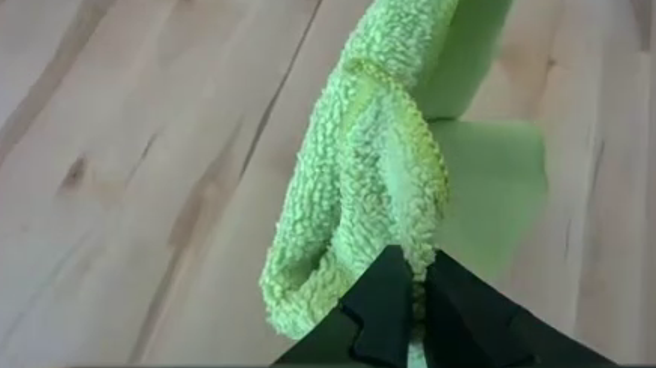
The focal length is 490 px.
distance from camera to point column 379, row 272 = 9.0 cm
farther of point column 507, row 105 and point column 44, row 99 = point column 507, row 105
point column 563, row 220 camera range = 31.2 cm
viewer distance to point column 307, row 80 = 32.4 cm
point column 379, row 272 distance from point column 307, row 80 = 25.0 cm
range to point column 125, row 355 = 24.9 cm
camera depth of point column 516, row 54 = 36.0 cm
point column 44, row 99 → point column 516, row 54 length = 31.8 cm
